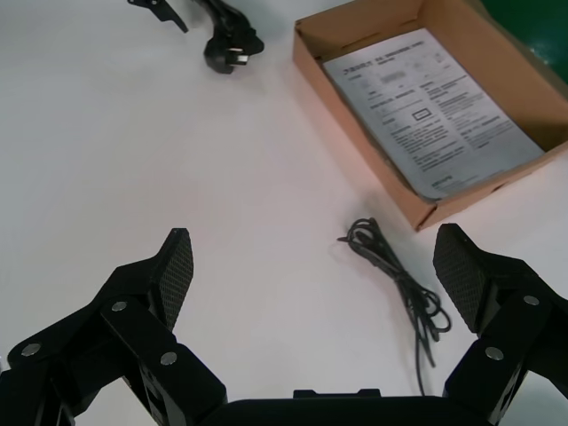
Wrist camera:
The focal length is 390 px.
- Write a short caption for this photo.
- Robot gripper above a black cable and an open box
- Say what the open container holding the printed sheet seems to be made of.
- It seems to be made of brown cardboard.
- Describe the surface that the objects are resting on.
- The objects are resting on a plain, smooth white surface.
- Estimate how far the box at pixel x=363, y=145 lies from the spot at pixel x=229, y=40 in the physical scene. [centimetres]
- 17.1 cm
